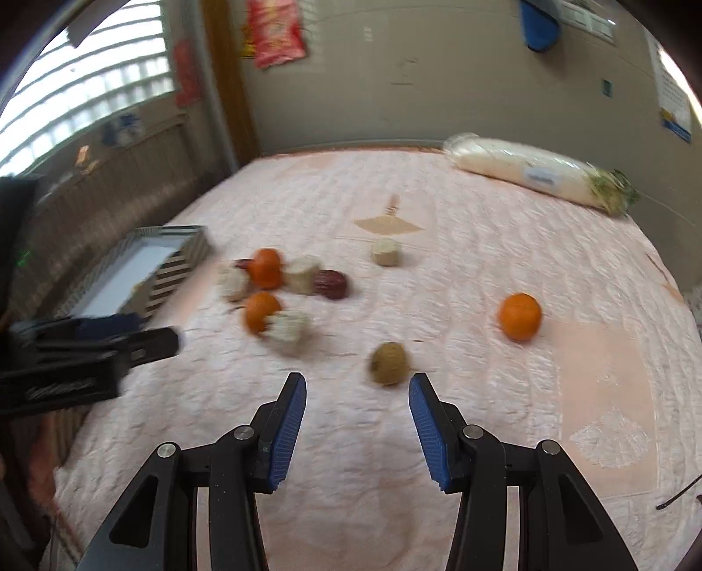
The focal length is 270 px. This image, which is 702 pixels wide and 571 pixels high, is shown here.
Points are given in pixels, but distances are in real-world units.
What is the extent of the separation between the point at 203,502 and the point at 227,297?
0.165m

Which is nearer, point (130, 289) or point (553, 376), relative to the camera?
point (553, 376)

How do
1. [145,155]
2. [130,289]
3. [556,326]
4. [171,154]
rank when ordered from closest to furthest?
[556,326] → [130,289] → [145,155] → [171,154]

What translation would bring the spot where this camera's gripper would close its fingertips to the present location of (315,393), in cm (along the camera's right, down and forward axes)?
(-2.3, 1.3, 2.7)

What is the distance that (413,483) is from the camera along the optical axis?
113 mm

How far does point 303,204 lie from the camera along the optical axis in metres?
0.342

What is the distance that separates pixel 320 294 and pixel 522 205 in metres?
0.291

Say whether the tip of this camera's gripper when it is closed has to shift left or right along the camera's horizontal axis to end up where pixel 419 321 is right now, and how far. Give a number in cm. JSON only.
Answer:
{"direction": "right", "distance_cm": 4.6}

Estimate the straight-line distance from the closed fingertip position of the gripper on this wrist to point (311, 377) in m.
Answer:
0.044

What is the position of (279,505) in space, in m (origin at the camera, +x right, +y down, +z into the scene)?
(-0.038, 0.101, 0.110)

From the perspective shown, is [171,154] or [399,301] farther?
[171,154]

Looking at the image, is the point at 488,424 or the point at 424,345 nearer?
the point at 488,424

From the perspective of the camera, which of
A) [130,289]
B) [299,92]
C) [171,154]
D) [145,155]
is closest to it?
[130,289]

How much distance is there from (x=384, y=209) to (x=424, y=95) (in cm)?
47.6

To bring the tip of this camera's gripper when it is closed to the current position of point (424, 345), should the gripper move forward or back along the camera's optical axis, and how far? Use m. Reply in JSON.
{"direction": "forward", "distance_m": 0.041}

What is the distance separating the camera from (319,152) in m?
0.546

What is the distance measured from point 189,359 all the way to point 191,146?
2.170 feet

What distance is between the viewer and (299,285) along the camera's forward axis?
0.213m

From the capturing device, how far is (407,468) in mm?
119

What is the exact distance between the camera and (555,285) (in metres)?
0.188

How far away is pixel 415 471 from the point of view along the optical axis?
0.118 m

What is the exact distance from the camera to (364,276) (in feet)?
0.735

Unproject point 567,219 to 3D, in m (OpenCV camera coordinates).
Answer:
(0.285, -0.122, 0.258)

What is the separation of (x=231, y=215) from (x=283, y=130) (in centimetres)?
50.6

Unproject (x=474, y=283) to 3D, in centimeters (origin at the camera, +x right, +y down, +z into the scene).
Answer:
(9.9, -2.2, 20.2)

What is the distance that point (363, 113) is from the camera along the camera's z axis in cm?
57.6

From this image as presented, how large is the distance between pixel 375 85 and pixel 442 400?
725 mm
